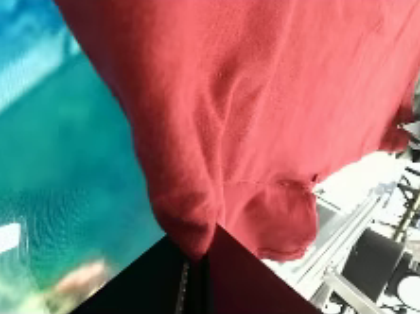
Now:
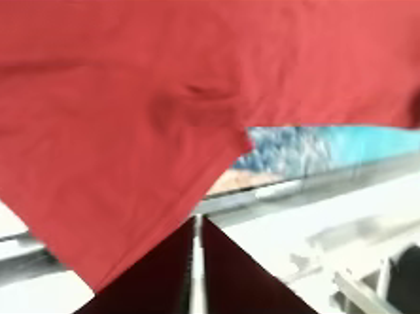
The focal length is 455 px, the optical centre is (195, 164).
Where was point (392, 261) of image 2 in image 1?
[353, 246]
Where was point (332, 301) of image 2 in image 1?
[311, 287]
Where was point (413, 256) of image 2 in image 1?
[369, 240]
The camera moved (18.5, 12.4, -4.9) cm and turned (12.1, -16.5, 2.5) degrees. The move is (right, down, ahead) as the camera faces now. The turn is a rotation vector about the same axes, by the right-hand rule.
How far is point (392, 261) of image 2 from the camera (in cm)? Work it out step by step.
In image 1: (353, 246)
Lens distortion: small
Without the rotation = (353, 246) rotated by (-12.1, 16.5, -2.5) degrees = (547, 363)
Shift in x = 547 - 392 = 155 px
Pixels from centre = 547 - 195 = 352 px
Depth = (focal length · move right - pixels from centre · move ahead) / shift = (455 · 18.5 - 352 · (-4.9)) / 155 = (8417.5 - (-1724.8)) / 155 = 10142.3 / 155 = 65.4 cm
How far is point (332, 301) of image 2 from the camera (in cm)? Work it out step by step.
In image 1: (311, 287)
Lens distortion: small
Without the rotation = (311, 287) rotated by (-12.1, 16.5, -2.5) degrees = (495, 415)
Shift in x = 495 - 332 = 163 px
Pixels from centre = 495 - 195 = 300 px
Depth = (focal length · move right - pixels from centre · move ahead) / shift = (455 · 18.5 - 300 · (-4.9)) / 163 = (8417.5 - (-1470)) / 163 = 9887.5 / 163 = 60.7 cm
